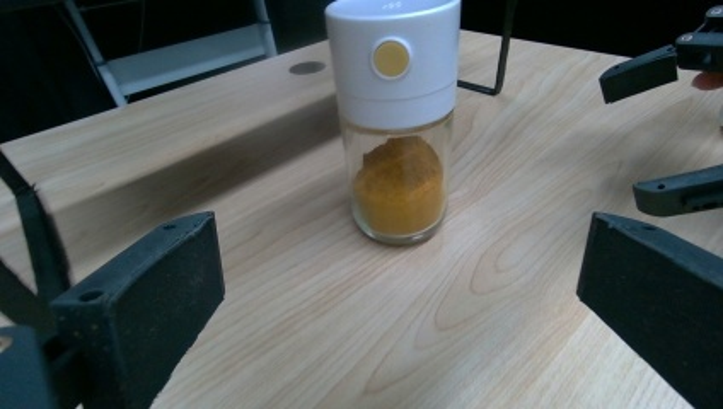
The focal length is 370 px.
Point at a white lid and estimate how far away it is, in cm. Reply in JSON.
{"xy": [393, 38], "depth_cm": 18.9}
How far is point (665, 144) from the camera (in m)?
0.341
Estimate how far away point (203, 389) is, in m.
0.204
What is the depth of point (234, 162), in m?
0.383
